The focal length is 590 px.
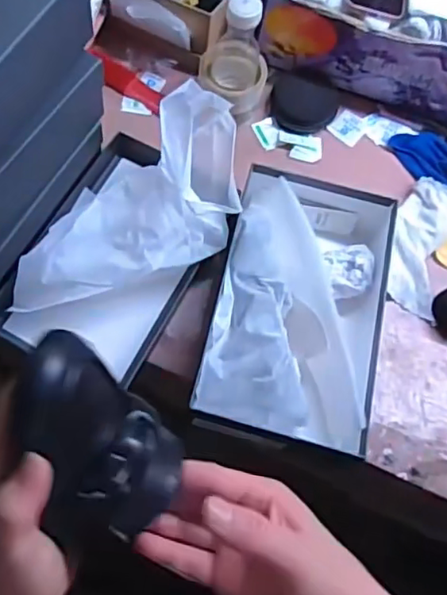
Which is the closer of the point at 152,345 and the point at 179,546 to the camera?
the point at 179,546

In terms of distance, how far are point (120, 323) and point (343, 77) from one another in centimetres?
48.3

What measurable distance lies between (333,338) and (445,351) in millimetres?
172

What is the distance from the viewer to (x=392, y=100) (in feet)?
2.715

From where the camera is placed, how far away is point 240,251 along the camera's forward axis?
66.2cm

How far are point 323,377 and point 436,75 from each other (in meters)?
0.410

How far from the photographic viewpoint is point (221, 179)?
2.326 ft

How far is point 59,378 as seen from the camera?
0.990 ft

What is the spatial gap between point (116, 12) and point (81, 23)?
0.791 feet

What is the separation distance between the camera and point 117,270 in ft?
2.118

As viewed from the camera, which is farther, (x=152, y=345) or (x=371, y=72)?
(x=371, y=72)

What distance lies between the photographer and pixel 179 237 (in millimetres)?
647

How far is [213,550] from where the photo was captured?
0.376 metres

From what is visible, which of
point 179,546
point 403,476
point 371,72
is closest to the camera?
point 179,546

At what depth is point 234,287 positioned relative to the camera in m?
0.648

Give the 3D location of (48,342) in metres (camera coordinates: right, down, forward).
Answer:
(-0.095, 0.023, 0.314)

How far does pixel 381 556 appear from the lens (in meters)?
0.932

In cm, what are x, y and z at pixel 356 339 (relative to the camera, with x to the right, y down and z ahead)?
(15.3, 4.5, 71.7)

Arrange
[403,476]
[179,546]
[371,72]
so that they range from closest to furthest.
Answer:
[179,546] < [403,476] < [371,72]

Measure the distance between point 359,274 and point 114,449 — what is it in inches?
17.34

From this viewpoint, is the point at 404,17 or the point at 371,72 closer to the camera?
the point at 404,17

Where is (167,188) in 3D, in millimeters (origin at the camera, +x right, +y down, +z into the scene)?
(-61, -120, 625)

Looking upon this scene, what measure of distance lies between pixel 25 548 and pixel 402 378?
51.8cm
